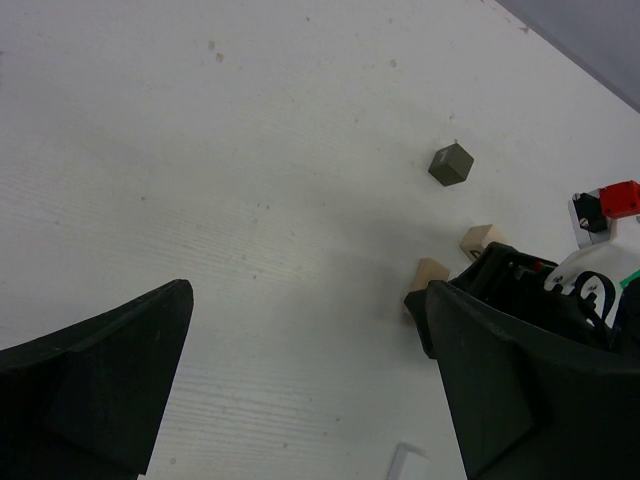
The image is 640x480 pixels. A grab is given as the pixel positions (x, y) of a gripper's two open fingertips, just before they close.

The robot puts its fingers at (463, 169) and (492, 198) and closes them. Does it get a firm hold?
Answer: No

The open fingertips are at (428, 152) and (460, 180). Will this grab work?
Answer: Yes

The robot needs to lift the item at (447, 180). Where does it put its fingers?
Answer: [[428, 146], [461, 185]]

